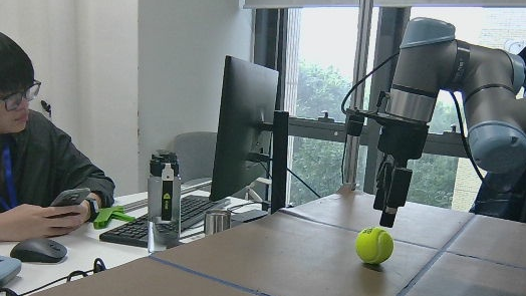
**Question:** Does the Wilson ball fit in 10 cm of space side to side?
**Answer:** yes

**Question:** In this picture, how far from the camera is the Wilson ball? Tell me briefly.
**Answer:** 80 cm, roughly.

